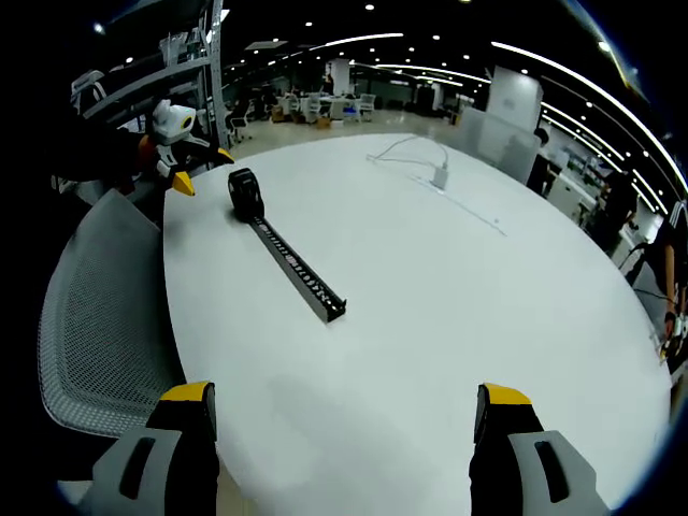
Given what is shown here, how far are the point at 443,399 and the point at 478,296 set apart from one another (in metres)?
0.150

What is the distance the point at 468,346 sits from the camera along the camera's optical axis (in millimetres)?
219

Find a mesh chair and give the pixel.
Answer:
(102,321)

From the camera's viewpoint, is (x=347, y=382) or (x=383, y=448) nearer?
(x=383, y=448)

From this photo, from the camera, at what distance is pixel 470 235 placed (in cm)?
35.3

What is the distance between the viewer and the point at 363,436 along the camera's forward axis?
16.1cm

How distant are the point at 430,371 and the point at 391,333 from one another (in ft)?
0.189

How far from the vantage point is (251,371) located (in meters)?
0.196

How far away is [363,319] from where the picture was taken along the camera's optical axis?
0.241 meters

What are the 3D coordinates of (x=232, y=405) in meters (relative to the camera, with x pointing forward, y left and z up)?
(0.170, 0.107, -0.124)

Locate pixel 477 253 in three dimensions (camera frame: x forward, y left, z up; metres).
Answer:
(0.324, -0.213, 0.035)

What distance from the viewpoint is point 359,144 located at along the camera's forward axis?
65.3cm

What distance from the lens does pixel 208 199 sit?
1.423 ft

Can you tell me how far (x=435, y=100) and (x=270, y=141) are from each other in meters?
4.152

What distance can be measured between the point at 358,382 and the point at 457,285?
7.11 inches

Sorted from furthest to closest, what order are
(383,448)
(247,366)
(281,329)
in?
(281,329) > (247,366) > (383,448)

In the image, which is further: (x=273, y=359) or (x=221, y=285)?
(x=221, y=285)

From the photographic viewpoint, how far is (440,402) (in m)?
0.180
